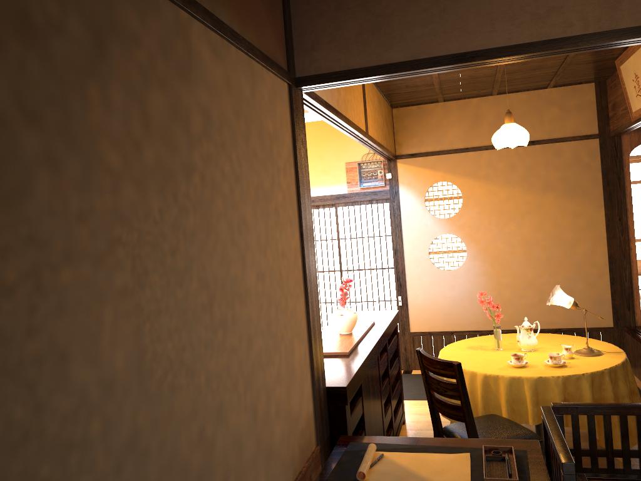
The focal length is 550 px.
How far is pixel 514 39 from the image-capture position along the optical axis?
7.90 ft

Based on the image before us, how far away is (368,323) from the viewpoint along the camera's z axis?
4.24 meters

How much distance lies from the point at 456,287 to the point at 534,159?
5.37ft

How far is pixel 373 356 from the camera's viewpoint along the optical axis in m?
3.51

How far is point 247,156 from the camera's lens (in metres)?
2.03

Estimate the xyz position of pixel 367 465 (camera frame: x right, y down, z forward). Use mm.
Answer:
(186, 959, 2214)

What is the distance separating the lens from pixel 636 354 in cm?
549

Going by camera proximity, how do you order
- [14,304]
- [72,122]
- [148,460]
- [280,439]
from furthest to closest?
[280,439] > [148,460] > [72,122] > [14,304]

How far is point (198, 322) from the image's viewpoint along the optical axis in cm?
158

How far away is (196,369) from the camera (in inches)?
60.8

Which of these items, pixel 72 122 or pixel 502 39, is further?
pixel 502 39

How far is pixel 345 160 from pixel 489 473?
4791mm

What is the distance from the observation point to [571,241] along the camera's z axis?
5.96 meters

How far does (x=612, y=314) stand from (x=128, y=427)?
585cm

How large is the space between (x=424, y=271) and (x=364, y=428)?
133 inches

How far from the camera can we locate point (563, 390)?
11.5 ft

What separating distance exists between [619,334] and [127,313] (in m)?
5.92

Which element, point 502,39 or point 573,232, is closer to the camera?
point 502,39

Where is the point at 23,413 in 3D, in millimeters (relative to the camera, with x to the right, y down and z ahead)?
(-509, 323, 950)

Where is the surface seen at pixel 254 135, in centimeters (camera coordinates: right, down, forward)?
(-25, -34, 211)

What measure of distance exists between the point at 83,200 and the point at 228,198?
72 cm

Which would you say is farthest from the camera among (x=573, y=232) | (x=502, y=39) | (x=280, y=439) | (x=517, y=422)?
(x=573, y=232)

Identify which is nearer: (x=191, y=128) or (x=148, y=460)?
(x=148, y=460)
